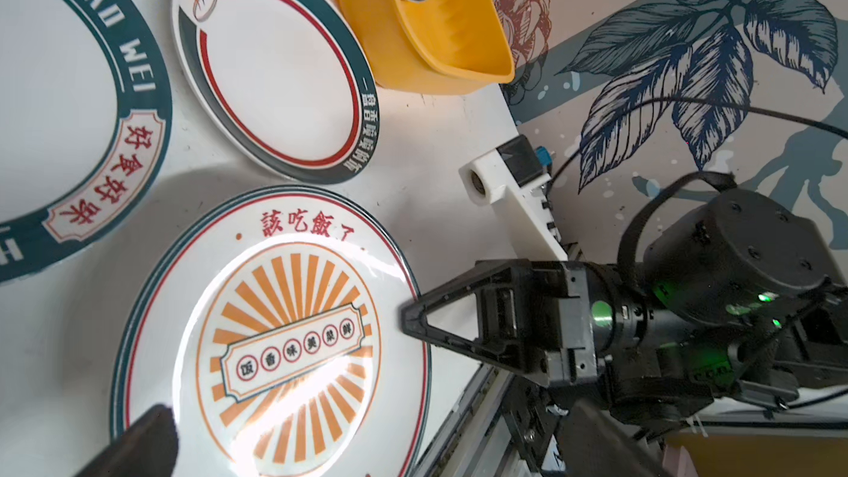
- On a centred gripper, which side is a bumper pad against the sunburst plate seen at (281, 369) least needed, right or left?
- right
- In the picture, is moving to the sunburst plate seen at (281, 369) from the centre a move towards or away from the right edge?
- away from
